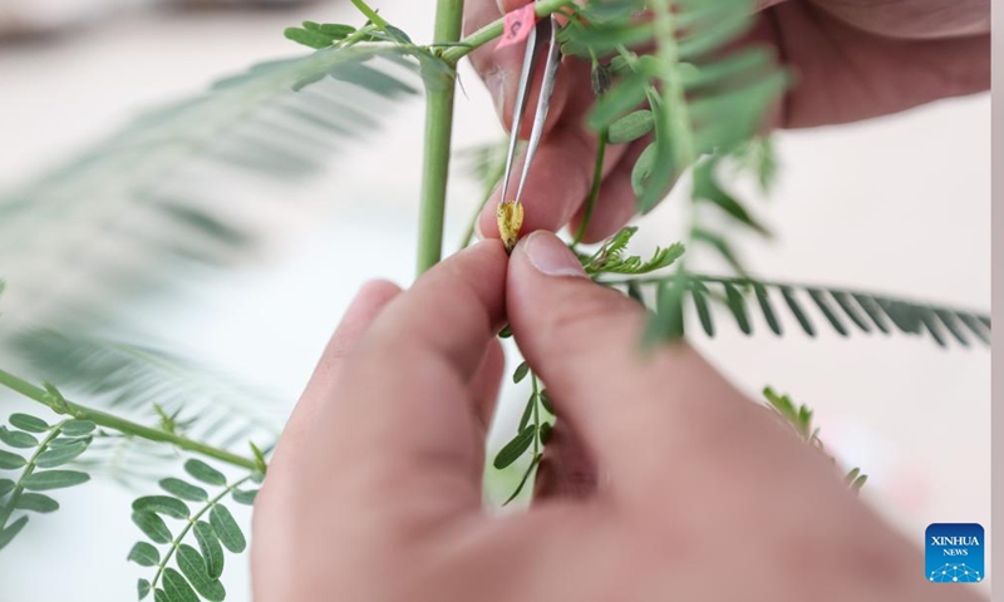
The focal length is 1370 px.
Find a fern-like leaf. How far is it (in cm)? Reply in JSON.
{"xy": [825, 307], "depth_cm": 24.8}
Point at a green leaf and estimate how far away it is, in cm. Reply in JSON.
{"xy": [54, 479], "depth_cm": 24.6}
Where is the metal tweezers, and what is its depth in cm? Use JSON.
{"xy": [544, 103], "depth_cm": 24.7}
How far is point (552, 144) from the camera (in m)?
0.31
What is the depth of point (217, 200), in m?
0.16
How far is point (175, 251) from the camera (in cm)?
15.8
